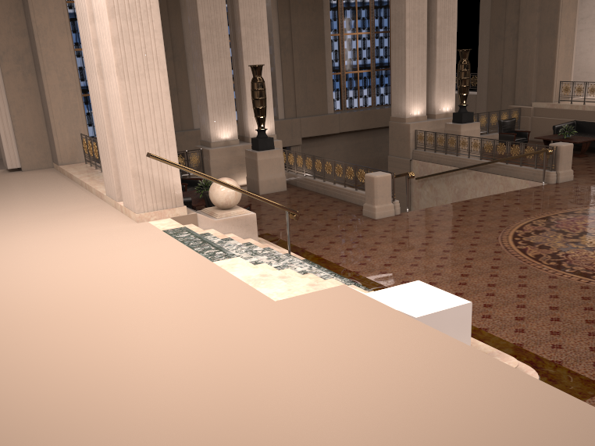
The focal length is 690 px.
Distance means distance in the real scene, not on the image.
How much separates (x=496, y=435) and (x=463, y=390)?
586 millimetres

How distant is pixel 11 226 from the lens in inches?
396

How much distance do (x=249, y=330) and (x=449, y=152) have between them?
13.6m

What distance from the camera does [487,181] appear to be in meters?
17.0

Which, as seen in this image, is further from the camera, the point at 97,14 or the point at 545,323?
the point at 97,14

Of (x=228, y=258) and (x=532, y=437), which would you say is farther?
(x=228, y=258)

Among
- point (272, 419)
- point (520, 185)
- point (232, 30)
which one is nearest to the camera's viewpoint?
point (272, 419)

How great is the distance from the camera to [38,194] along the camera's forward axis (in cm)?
1236

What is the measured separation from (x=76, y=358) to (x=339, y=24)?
22.8 metres

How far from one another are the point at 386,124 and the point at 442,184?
903 cm

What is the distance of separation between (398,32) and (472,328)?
43.0 ft

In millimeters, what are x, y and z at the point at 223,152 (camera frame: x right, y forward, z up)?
(-1766, 16906, 1653)

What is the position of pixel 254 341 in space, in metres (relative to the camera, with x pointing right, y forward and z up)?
(-0.35, 5.50, -0.96)

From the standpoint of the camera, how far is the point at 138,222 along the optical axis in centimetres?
980

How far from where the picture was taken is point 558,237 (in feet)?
37.2

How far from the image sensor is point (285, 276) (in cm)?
755

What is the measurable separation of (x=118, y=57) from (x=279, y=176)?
7242mm

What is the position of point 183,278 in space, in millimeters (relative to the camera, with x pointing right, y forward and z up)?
(-1194, 7231, -584)

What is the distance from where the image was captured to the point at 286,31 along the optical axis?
24819 millimetres

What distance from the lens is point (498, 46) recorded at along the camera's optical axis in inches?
900

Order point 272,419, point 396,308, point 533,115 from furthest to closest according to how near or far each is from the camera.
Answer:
point 533,115 > point 396,308 > point 272,419

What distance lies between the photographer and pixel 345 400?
447 cm

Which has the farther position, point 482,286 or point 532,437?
point 482,286
